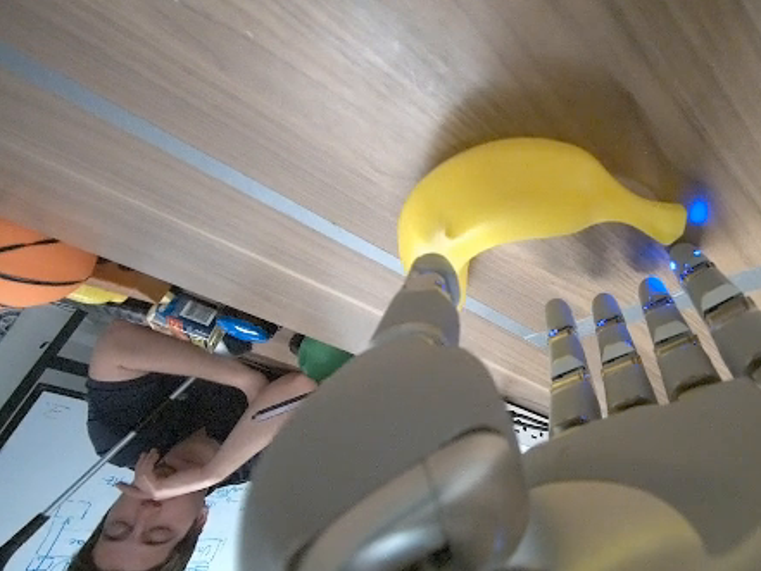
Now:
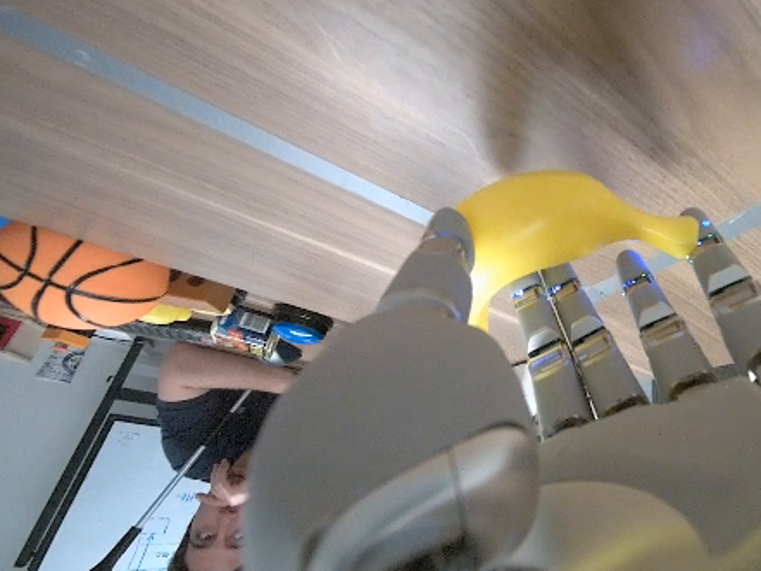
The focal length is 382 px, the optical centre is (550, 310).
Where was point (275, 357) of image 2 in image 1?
[221, 348]
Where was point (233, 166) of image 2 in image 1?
[152, 168]
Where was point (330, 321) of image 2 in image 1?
[280, 327]
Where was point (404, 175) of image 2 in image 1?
[337, 204]
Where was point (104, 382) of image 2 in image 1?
[37, 347]
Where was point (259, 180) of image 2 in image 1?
[182, 185]
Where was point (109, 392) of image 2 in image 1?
[41, 360]
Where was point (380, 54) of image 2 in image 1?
[300, 86]
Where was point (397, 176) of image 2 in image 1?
[330, 204]
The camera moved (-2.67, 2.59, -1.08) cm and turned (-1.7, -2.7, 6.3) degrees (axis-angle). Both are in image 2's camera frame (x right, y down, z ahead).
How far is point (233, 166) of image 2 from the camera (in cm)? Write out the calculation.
Match in image 1: (152, 168)
Lens distortion: small, but non-square pixels can throw off triangulation
Depth by eye ≈ 23.5 cm
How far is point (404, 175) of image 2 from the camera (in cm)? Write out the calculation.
Match in image 1: (337, 204)
Lens distortion: small, but non-square pixels can throw off triangulation
Depth by eye ≈ 22.5 cm
